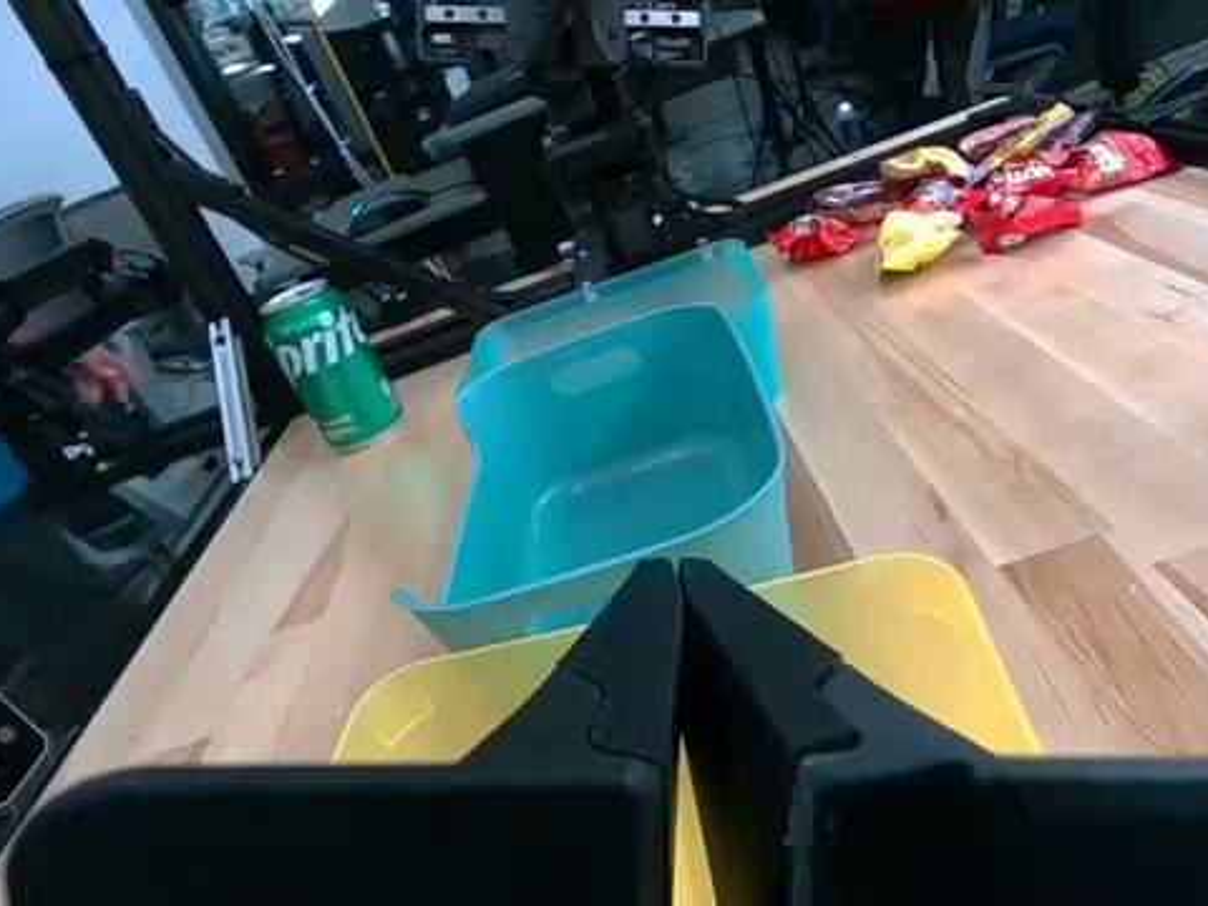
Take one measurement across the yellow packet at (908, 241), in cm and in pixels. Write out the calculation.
True size ≈ 4.9 cm
Endpoints: (879, 241), (952, 241)
Apparent size = 952 − 879 = 73 px
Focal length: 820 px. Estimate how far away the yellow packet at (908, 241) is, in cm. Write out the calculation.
Distance = focal length × true size ÷ apparent size = 820 × 4.9 ÷ 73 = 55.0 cm
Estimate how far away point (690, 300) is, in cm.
54.4
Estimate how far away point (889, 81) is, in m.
3.34
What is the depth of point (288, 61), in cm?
328.1
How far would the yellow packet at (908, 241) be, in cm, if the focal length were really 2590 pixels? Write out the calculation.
Distance = focal length × true size ÷ apparent size = 2590 × 4.9 ÷ 73 = 173.8 cm
